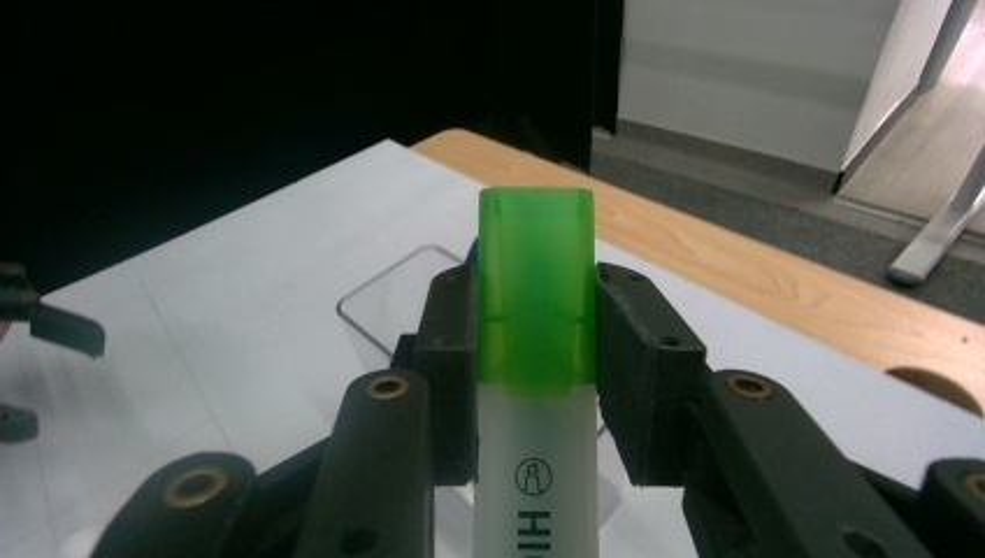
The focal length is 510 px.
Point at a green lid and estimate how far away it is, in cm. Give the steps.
Position in the image: (535, 219)
Opposite edges: (479, 291), (593, 291)
Size in the image = 593 − 479 = 114 px
Physical size ≈ 2.0 cm
Depth = focal length × physical size ÷ size in the image = 510 × 2.0 ÷ 114 = 8.9 cm
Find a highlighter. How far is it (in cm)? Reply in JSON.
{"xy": [535, 359], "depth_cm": 8.5}
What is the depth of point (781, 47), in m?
1.349
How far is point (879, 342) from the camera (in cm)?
32.1
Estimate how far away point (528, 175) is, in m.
0.534
